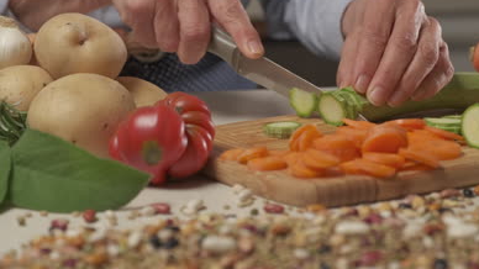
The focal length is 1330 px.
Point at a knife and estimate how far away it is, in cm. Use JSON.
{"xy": [256, 67], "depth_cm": 143.5}
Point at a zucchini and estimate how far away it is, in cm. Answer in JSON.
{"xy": [442, 99], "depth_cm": 150.8}
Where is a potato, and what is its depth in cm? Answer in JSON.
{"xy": [82, 110], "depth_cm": 122.5}
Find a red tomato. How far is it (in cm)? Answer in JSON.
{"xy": [194, 132], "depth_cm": 123.6}
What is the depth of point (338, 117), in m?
1.409
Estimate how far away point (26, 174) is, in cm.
114.7
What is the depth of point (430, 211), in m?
1.151
